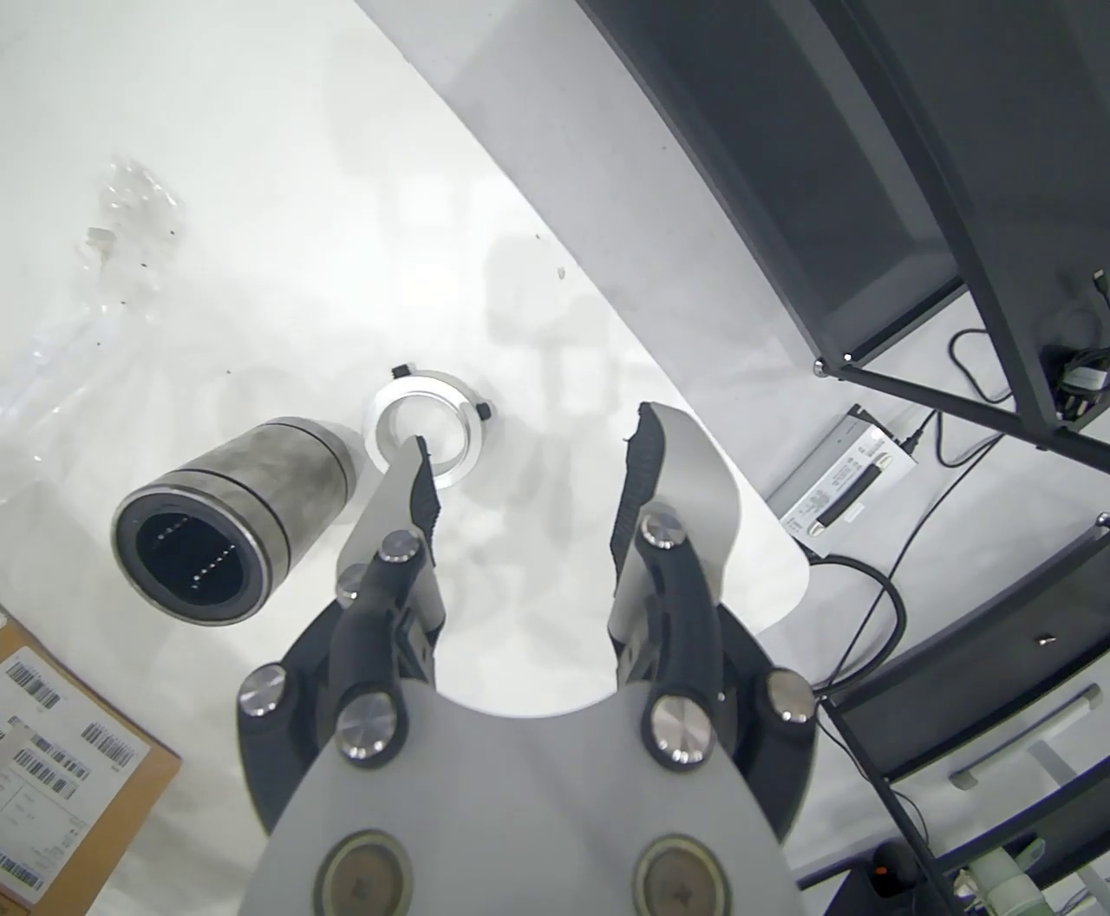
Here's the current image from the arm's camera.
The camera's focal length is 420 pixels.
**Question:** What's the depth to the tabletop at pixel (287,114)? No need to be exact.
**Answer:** 14 cm.

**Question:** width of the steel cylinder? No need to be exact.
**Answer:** 5 cm.

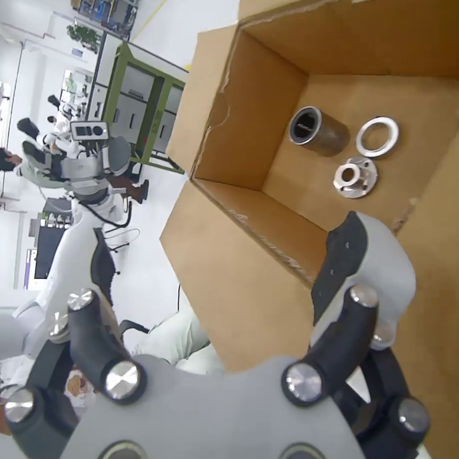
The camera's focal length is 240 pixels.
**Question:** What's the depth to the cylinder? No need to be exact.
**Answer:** 30 cm.

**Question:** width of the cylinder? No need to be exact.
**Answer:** 5 cm.

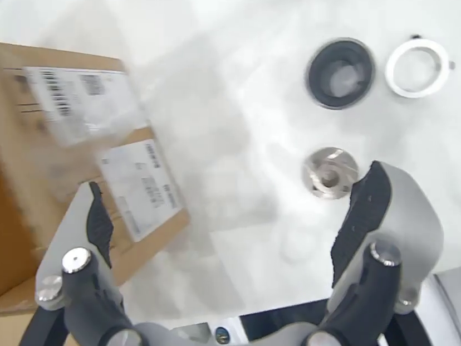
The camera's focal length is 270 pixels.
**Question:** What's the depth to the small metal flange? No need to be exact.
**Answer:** 28 cm.

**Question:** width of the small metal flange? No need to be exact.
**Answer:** 6 cm.

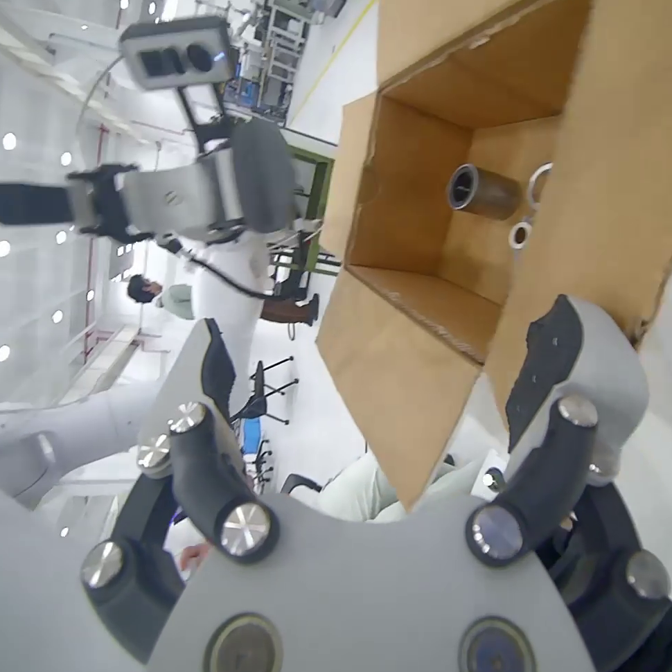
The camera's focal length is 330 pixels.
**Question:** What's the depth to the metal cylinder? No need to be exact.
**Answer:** 36 cm.

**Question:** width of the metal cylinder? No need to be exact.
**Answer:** 5 cm.

